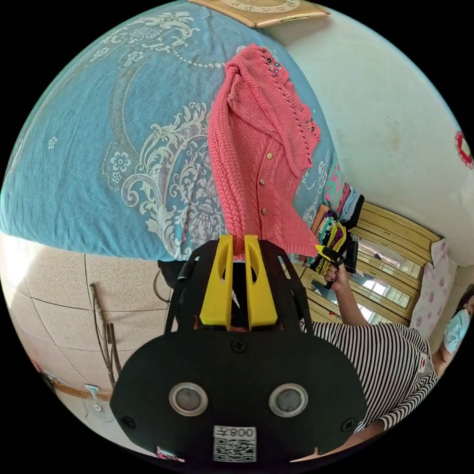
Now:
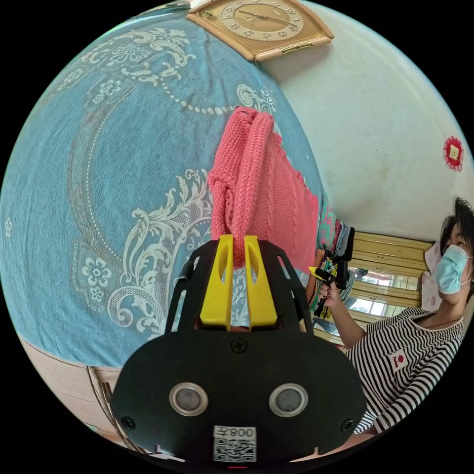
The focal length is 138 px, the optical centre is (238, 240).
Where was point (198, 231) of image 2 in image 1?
[196, 143]
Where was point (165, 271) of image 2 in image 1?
[168, 166]
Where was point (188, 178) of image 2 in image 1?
[191, 108]
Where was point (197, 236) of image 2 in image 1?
[195, 146]
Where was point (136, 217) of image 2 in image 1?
[153, 129]
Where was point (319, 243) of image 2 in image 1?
[323, 198]
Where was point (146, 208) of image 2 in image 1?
[160, 123]
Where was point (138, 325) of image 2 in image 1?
[141, 207]
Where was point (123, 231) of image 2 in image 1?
[144, 136]
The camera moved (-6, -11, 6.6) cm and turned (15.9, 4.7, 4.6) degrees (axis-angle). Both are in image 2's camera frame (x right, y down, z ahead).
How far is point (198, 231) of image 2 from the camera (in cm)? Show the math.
In image 1: (196, 143)
Lens distortion: too large to triangulate
Estimated depth ~ 21.6 cm
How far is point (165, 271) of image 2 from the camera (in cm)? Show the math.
In image 1: (168, 166)
Lens distortion: too large to triangulate
Estimated depth ~ 17.9 cm
